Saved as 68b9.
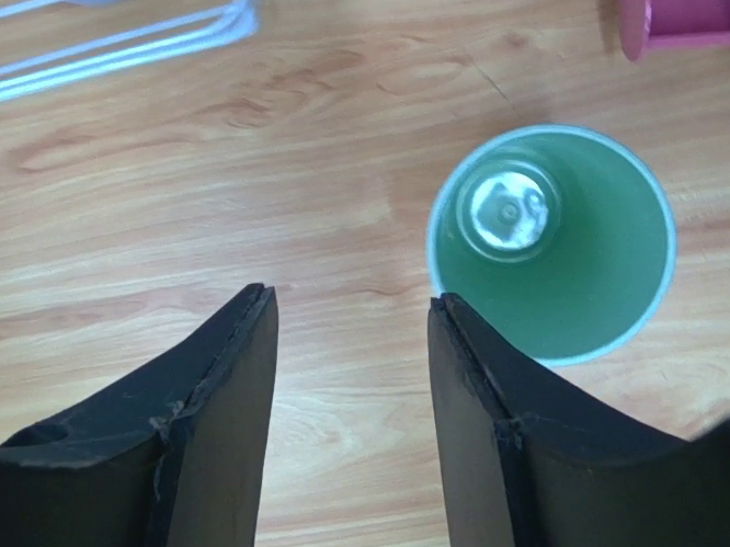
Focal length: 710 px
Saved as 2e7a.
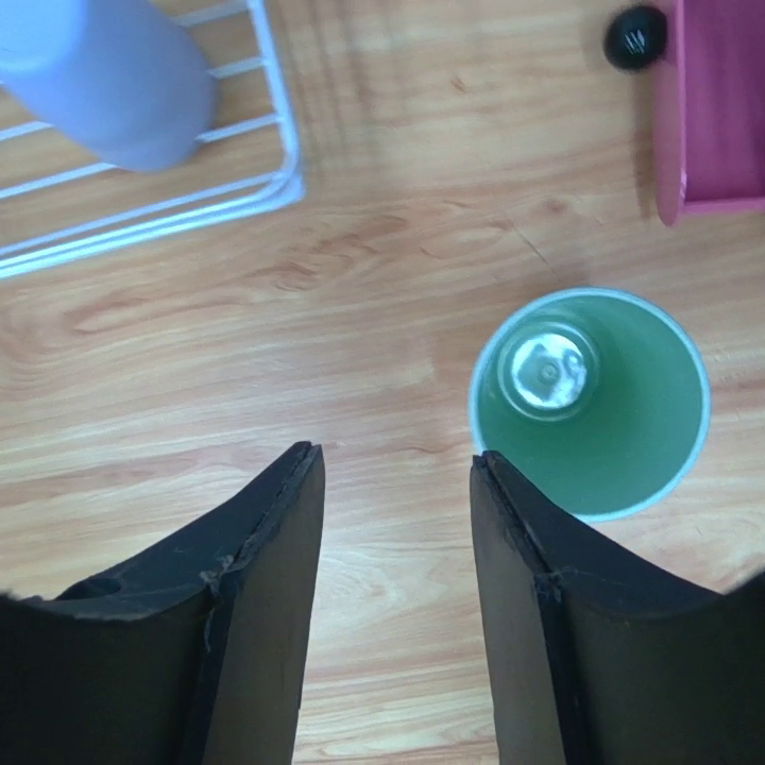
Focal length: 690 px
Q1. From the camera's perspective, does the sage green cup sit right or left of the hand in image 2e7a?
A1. Right.

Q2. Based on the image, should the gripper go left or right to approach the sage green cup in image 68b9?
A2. Right.

